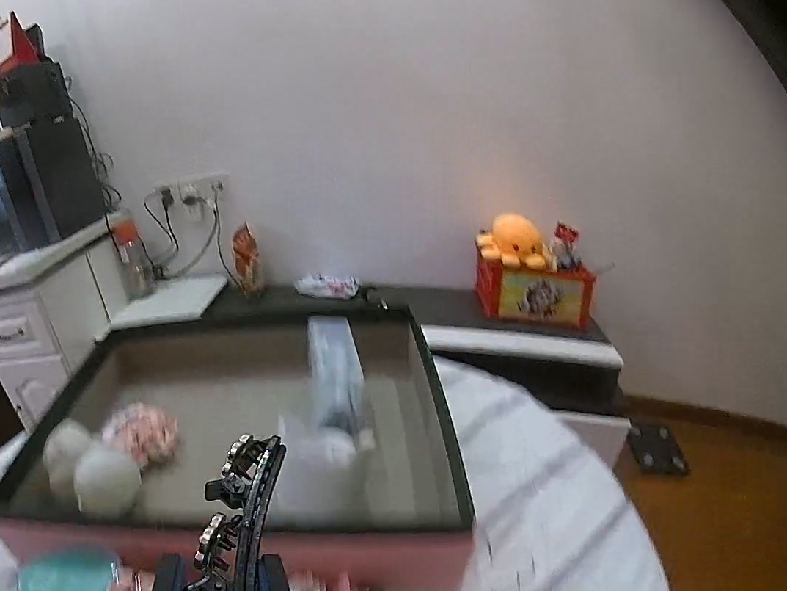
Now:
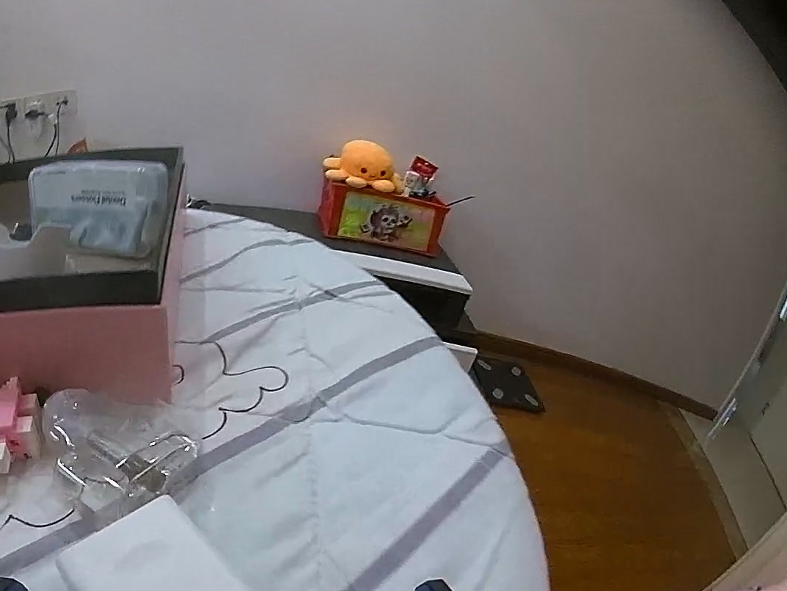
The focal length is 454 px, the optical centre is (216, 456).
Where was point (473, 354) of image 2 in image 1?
[626, 426]
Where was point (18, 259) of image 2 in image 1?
[340, 479]
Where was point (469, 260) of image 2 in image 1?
[616, 324]
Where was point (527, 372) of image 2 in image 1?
[674, 433]
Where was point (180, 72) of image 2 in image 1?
[329, 153]
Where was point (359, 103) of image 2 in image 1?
[499, 174]
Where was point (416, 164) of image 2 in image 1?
[559, 231]
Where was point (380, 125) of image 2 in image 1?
[522, 189]
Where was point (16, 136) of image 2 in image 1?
[176, 221]
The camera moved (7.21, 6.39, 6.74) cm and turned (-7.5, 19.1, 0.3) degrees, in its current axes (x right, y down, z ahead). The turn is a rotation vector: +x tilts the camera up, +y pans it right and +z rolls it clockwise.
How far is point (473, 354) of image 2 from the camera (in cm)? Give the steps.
Match in image 1: (626, 426)
Lens distortion: too large to triangulate
Estimated depth ≈ 106.7 cm
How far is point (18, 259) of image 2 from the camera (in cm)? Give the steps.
Match in image 1: (340, 479)
Lens distortion: too large to triangulate
Estimated depth ≈ 17.3 cm
